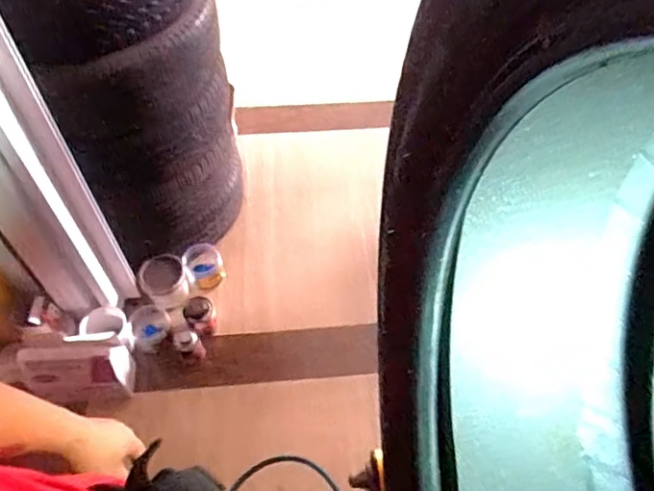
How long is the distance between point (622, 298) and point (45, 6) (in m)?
1.065

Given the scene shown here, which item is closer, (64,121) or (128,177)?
(64,121)

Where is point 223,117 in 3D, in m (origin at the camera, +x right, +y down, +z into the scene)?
(-0.281, -0.346, 1.563)

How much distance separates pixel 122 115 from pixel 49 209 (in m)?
0.266

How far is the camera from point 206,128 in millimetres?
1419

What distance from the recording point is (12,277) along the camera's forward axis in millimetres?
1335

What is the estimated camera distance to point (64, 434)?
1.955ft

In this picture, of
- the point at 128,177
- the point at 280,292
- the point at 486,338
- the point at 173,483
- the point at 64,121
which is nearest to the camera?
the point at 173,483

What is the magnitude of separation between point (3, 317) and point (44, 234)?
0.757 ft

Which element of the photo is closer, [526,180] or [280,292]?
[526,180]

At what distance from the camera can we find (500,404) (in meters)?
0.569

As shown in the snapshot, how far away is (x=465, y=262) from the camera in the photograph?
20.11 inches

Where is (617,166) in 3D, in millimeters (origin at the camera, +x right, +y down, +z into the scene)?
(234, -64, 455)

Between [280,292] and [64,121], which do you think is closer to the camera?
[64,121]

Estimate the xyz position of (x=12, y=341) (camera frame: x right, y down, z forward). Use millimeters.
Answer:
(-759, 232, 1402)

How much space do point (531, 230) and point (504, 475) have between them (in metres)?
0.252

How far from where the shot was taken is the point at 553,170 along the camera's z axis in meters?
0.450

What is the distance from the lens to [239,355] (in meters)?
1.594

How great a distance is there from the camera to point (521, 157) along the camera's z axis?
0.432m

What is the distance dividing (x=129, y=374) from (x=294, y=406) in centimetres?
44.1

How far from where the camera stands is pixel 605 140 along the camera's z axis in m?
0.428

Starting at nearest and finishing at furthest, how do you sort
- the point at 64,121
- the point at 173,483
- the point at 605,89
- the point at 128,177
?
the point at 605,89 → the point at 173,483 → the point at 64,121 → the point at 128,177

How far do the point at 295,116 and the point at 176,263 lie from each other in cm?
76.0
